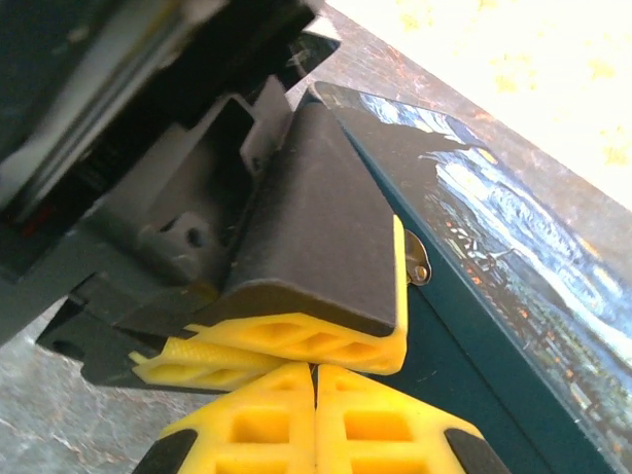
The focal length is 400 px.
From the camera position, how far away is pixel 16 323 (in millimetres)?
63

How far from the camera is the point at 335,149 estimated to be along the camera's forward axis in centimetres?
8.7

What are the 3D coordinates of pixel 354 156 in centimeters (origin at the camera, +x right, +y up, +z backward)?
(0.9, 1.9, -9.3)

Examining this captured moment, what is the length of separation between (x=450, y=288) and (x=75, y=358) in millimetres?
105

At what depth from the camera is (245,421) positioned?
72 millimetres

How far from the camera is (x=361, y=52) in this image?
451 millimetres

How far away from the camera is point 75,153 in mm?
49

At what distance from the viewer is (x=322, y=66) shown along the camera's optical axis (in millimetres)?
399

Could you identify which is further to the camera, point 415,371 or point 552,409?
point 415,371

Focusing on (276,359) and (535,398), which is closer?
(276,359)

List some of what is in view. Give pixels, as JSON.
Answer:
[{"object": "Starry Night tin", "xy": [521, 248]}]

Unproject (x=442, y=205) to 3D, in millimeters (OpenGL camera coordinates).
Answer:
(50, 13, -159)

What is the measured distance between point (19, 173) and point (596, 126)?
0.52 m

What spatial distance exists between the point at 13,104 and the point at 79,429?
0.487ft

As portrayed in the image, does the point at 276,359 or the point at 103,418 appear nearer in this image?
the point at 276,359

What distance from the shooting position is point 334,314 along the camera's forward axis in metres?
0.07

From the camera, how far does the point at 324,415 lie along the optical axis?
6.9 cm

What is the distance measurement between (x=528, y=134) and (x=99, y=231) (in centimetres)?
50.7
